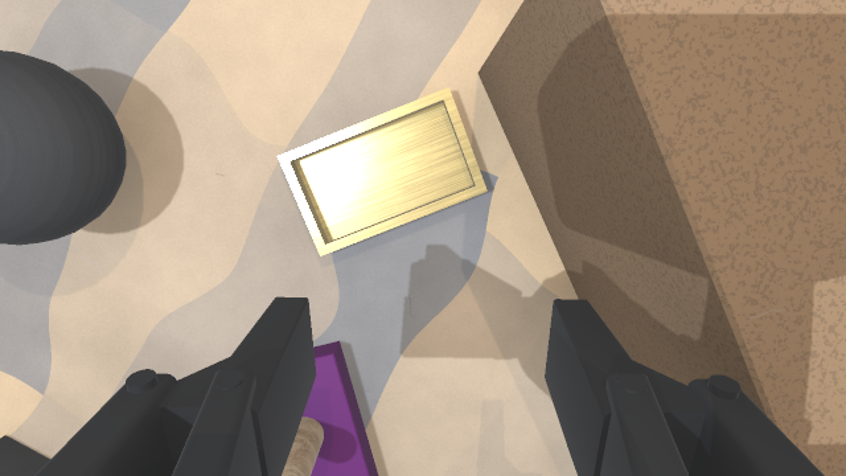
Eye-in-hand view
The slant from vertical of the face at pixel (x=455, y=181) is 89°.
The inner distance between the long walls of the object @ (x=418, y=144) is 3.6 cm.
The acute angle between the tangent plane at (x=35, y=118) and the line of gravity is 40°.
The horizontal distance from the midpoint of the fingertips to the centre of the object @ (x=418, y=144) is 4.1 cm.
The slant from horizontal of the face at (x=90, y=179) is 77°.
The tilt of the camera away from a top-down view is 9°.
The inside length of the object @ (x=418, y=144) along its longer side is 6.6 cm.
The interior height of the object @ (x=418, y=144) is 0.8 cm.
